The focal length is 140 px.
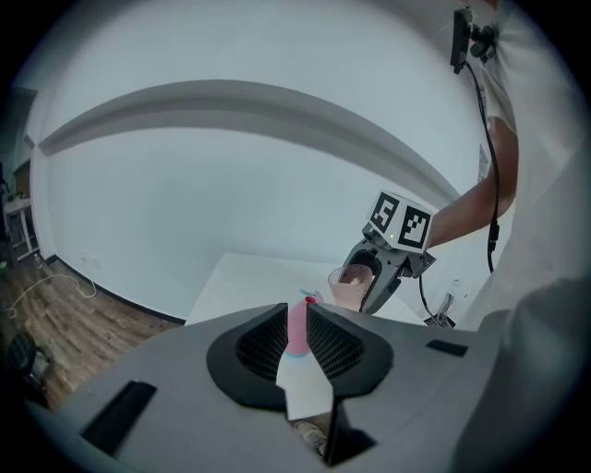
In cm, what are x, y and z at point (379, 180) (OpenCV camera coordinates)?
(48.1, -32.2, 69.4)

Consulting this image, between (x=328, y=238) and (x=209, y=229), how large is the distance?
633mm

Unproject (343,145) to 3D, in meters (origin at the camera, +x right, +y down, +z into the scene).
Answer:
(0.236, -0.458, 0.605)

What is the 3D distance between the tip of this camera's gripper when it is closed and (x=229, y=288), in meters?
0.41

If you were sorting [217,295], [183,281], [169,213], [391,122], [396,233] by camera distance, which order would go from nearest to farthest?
[396,233] → [217,295] → [391,122] → [169,213] → [183,281]

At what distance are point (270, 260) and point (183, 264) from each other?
1.741ft

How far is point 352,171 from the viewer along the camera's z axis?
656 mm

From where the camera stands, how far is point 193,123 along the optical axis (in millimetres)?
459

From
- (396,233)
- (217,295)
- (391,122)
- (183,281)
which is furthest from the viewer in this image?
(183,281)

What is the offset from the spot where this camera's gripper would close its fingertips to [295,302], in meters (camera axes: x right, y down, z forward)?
(-0.008, 0.165, 0.325)

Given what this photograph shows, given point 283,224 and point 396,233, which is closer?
point 396,233

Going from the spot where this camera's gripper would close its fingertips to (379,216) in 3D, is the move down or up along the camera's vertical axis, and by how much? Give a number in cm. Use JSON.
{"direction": "up", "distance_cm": 8.4}

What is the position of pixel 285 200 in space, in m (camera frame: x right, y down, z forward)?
(-0.049, -0.177, 0.656)

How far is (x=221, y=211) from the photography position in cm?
62.1

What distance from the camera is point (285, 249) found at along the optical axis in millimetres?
739

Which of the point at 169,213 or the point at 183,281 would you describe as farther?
the point at 183,281

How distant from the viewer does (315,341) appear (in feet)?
0.30

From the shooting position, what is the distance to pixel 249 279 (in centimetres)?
50.2

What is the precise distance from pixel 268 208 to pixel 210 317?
0.51 m

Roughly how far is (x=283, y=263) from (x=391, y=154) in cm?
87.3

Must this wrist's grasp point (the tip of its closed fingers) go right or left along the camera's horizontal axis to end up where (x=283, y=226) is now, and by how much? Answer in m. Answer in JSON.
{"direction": "left", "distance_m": 0.069}

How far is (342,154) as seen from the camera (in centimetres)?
62.1

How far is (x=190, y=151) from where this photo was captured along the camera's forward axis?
503 millimetres

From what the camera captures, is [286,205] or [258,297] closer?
[258,297]

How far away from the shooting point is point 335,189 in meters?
0.68

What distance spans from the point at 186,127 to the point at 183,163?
18.2cm

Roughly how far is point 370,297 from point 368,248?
0.278 ft
